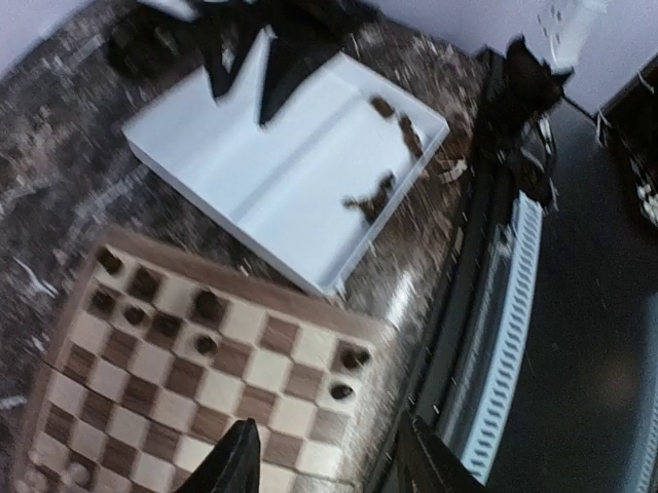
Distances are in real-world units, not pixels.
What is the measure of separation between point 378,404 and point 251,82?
38.5cm

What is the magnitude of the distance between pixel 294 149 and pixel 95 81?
29.4 cm

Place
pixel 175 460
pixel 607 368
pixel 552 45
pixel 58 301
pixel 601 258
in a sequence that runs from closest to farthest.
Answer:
pixel 175 460, pixel 58 301, pixel 552 45, pixel 607 368, pixel 601 258

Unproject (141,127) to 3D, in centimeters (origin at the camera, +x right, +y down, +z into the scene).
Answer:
(-18.8, -12.7, 32.5)

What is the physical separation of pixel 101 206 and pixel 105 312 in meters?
0.120

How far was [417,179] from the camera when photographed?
0.392 m

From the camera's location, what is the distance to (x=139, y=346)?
0.830 ft

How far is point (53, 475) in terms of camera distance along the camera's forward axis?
0.194 metres

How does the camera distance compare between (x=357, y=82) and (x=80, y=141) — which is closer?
(x=80, y=141)

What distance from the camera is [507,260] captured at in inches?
14.66

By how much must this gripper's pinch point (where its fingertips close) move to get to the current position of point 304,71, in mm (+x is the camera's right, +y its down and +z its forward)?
(-12, -159, 99)

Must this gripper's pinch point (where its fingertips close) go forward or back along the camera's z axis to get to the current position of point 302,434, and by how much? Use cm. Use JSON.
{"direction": "forward", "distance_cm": 16.0}

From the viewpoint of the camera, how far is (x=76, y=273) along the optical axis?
26.2 cm

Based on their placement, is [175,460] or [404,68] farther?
[404,68]

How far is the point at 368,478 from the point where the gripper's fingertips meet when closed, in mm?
237

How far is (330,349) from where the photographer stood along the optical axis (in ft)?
0.928

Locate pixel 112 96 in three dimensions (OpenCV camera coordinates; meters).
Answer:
(-0.261, -0.191, 0.362)

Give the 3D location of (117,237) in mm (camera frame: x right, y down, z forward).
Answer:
(-181, -9, 281)

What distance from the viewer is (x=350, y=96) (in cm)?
41.8

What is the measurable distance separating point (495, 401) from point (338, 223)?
0.248m

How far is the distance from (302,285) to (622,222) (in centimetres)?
56.2

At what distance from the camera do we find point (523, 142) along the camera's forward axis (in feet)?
1.492

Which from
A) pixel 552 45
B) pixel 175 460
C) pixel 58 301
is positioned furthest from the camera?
pixel 552 45

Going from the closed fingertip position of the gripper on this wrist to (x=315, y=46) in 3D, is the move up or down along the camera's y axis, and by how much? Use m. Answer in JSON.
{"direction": "up", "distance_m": 0.159}

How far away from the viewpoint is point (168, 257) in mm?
285

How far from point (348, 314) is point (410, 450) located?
0.704ft

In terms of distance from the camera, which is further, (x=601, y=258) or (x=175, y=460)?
(x=601, y=258)
